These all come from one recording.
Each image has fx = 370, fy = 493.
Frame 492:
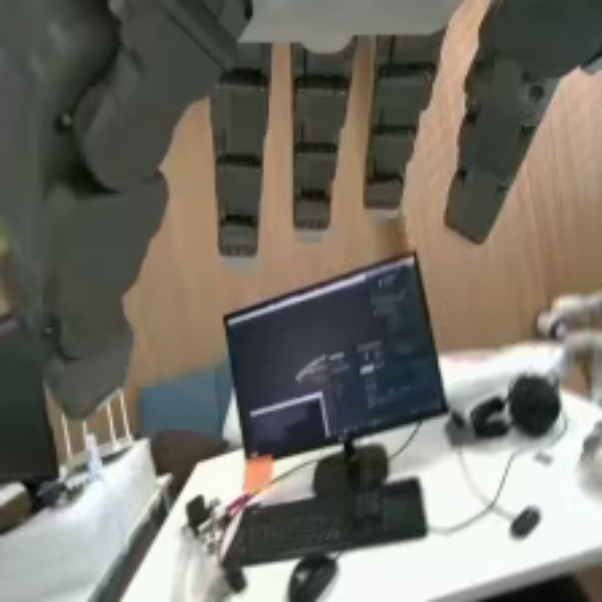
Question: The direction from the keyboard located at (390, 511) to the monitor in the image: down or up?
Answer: up

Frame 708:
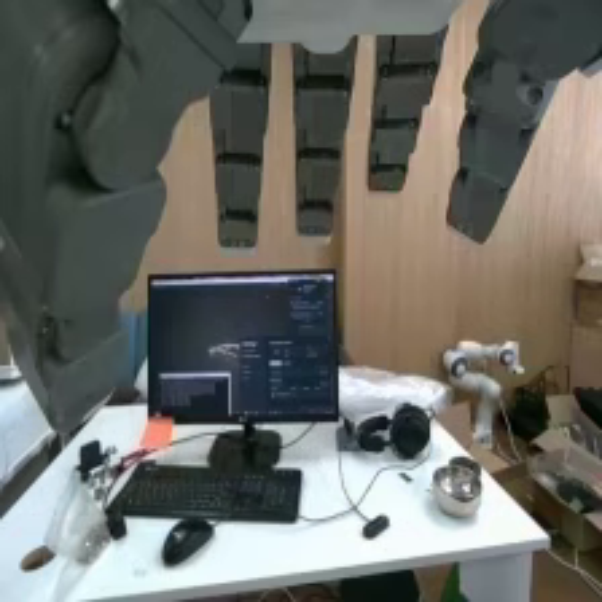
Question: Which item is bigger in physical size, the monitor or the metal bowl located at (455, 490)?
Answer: monitor

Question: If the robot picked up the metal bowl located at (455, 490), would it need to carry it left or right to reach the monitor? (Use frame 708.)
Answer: left

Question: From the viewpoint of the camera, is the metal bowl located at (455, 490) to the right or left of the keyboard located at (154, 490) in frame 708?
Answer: right

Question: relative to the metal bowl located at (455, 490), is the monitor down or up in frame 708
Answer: up

